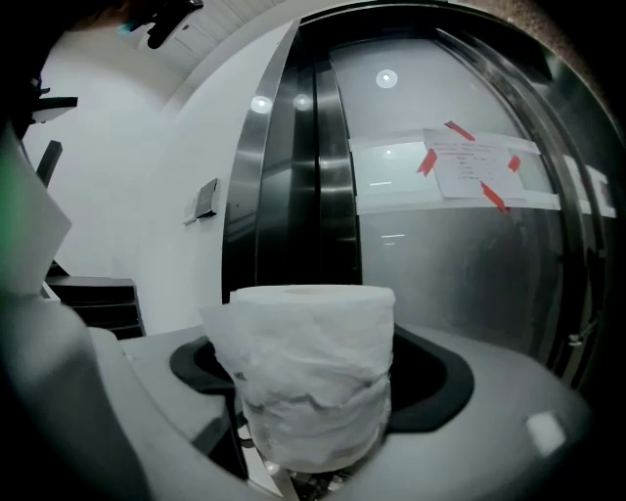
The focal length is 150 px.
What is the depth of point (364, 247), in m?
0.349
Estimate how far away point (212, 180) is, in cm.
31.0
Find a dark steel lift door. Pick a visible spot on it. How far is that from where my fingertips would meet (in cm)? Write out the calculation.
Where the fingertips would meet: pixel (305, 319), depth ~ 10.7 cm
Dark steel lift door: pixel (323, 177), depth ~ 39.0 cm
Forward = object depth - fingertip depth = 39.0 - 10.7 = 28.3 cm
Right of the fingertips ~ 3.2 cm
Down from the fingertips ~ -25.5 cm
Distance = sqrt(forward**2 + right**2 + down**2) = sqrt(28.3**2 + 3.2**2 + (-25.5)**2) = 38.2 cm
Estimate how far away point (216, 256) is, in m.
0.289
